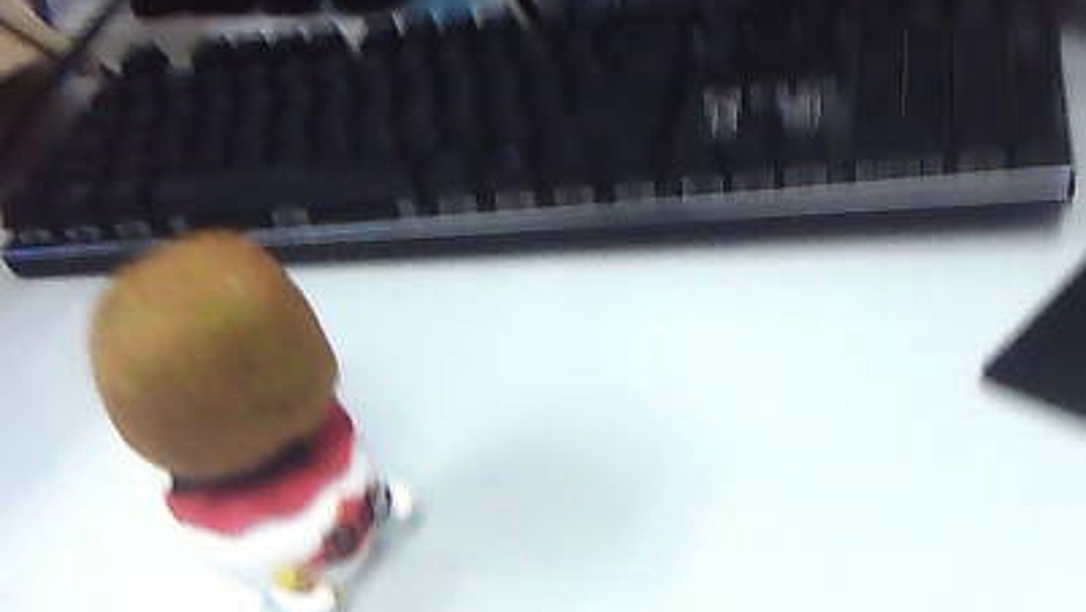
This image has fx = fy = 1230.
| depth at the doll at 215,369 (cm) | 30.0 |
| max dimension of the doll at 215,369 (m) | 0.104 |
